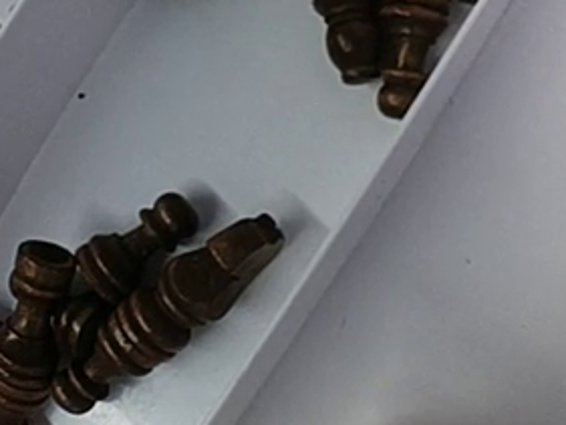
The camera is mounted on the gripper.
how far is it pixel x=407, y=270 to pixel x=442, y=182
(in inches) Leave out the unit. 0.8
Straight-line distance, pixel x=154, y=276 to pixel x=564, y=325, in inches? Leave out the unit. 3.5
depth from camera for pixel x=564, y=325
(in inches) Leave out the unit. 5.4
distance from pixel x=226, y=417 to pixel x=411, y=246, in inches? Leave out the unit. 2.1
